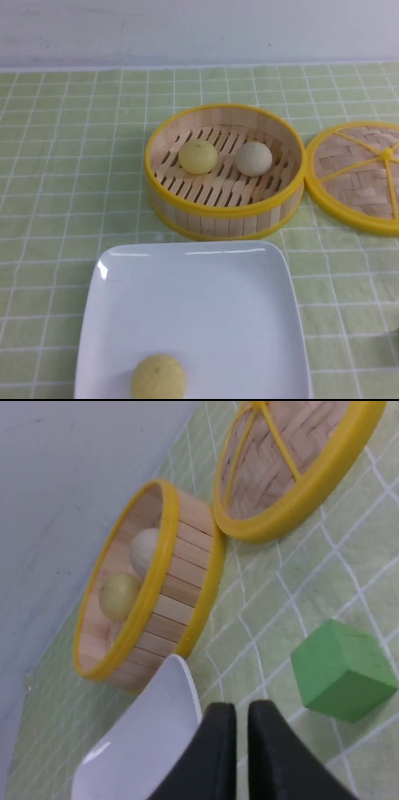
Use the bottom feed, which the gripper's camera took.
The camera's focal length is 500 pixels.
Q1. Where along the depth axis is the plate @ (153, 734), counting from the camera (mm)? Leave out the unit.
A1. 426

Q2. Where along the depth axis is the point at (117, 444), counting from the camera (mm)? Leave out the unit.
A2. 714

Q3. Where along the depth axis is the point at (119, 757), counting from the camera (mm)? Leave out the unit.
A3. 450

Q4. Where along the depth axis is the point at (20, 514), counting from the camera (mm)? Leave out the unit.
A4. 746

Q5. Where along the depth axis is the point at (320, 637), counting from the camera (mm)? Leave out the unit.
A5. 259

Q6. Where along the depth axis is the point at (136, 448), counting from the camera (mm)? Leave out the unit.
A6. 722

